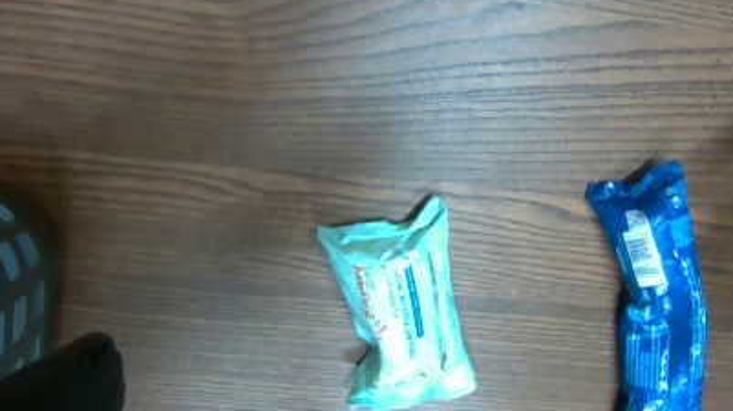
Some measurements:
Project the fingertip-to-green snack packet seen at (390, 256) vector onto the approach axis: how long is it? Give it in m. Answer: 0.218 m
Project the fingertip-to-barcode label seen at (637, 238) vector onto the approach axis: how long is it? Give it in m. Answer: 0.245 m
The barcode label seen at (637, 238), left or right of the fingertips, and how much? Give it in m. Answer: right 0.133 m
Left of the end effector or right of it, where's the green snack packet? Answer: left
